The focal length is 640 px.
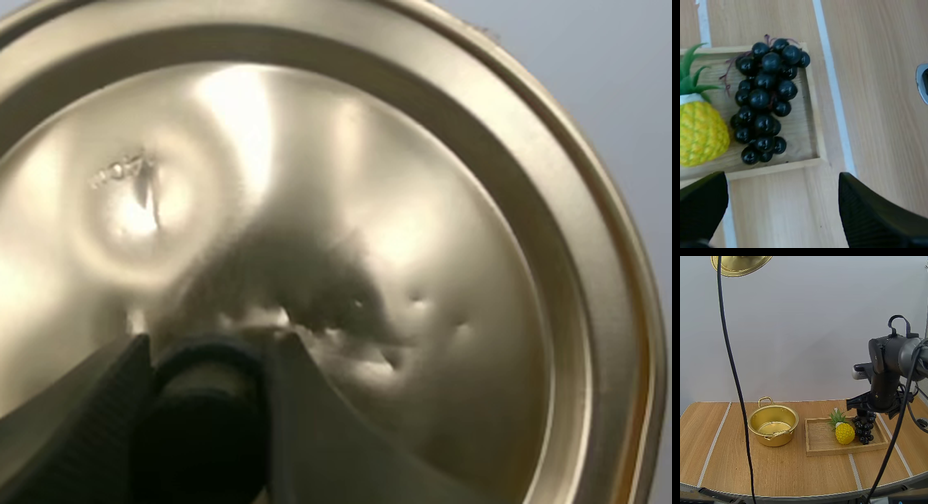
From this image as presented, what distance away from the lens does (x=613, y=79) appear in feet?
1.40

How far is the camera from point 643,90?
430 millimetres

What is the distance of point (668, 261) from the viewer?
0.46m

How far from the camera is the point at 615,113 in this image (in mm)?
431

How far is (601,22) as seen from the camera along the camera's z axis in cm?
42.4

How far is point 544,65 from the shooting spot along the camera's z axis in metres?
0.43

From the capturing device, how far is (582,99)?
0.43 meters

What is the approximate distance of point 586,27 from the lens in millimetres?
424

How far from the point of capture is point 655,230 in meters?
0.46
